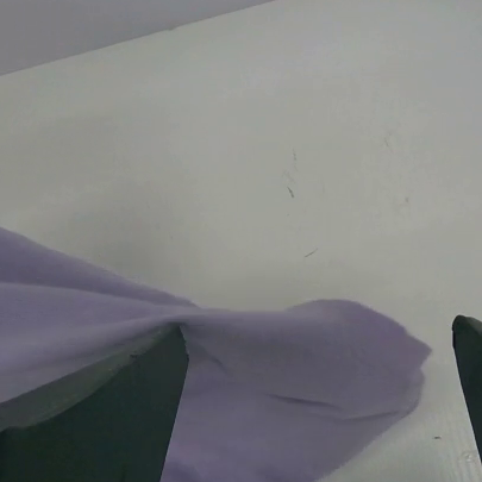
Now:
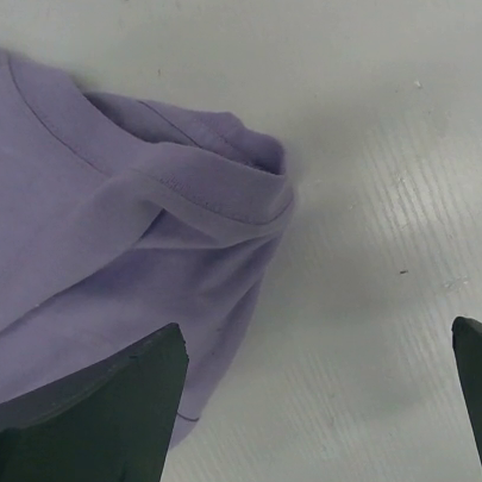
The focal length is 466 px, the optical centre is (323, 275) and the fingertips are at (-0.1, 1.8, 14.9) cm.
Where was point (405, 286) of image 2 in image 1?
[438, 449]
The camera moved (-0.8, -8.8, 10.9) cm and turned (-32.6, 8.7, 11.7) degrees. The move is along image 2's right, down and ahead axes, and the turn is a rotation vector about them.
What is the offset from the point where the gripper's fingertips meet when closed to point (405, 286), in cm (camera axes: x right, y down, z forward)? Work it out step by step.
Same point in image 1: (438, 449)
Lens distortion: small
Without the rotation = (438, 449) rotated by (32.6, -8.7, -11.7) degrees = (365, 157)
Shift in y = 157 - 286 = -129 px
Pixels from centre = 157 - 275 = -118 px
Depth = (focal length * move down - pixels from centre * move ahead) / shift = (466 * (-8.8) - (-118) * 10.9) / (-129) = (-4100.8 - (-1286.2)) / (-129) = -2814.6 / (-129) = 21.8 cm
Right of the camera = (x - centre x) * depth / focal length = (405 - 323) * 21.8 / 466 = 3.8 cm
Down from the camera = (y - centre y) * depth / focal length = (286 - 275) * 21.8 / 466 = 0.5 cm
From the fingertips = (right, down, depth) - fingertips = (3.8, 0.5, 21.8) - (-0.1, 1.8, 14.9) = (3.9, -1.3, 6.9) cm
Would the fingertips close on that exact spot? no
